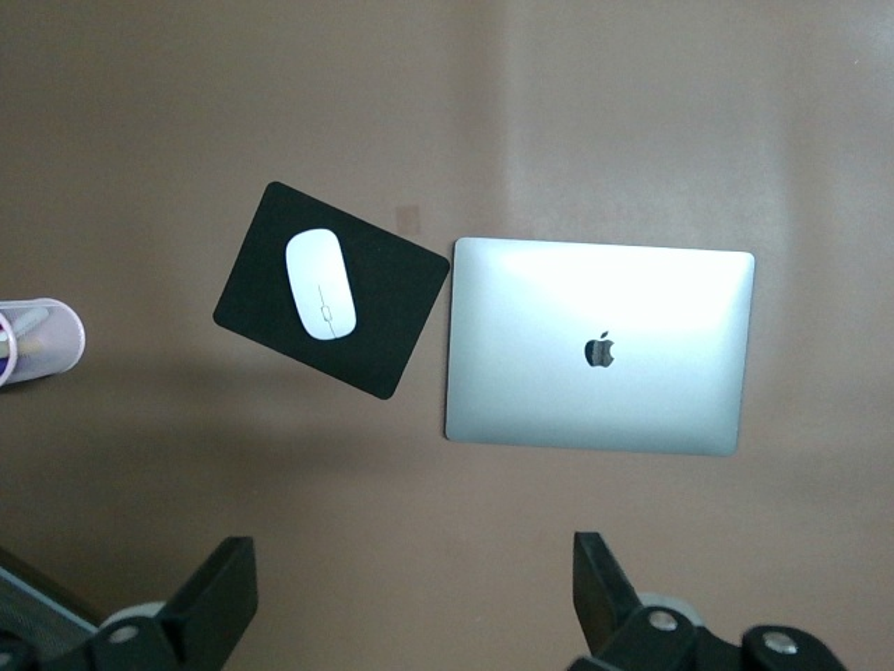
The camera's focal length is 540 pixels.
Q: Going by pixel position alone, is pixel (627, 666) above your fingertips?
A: no
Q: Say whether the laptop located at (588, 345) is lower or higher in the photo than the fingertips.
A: higher
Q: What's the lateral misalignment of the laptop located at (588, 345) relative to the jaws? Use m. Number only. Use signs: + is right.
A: 0.150
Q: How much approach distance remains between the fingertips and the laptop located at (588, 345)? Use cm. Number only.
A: 39.4
